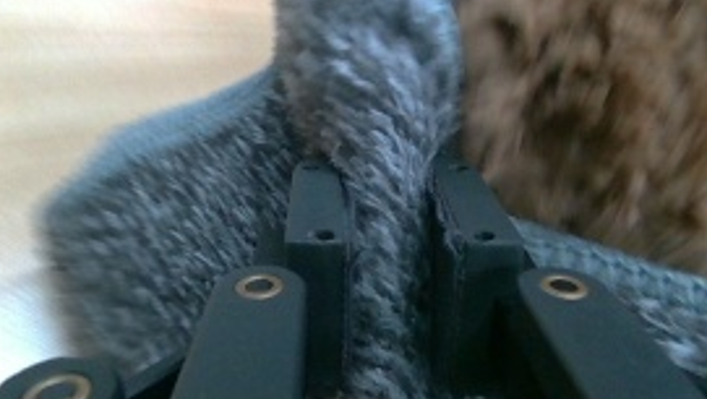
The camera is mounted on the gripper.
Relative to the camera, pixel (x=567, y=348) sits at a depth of 0.065 m.
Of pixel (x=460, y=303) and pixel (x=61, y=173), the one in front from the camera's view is pixel (x=460, y=303).
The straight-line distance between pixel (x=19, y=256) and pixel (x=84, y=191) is 0.024 m.
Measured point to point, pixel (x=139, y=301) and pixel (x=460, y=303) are 0.074 m apart.
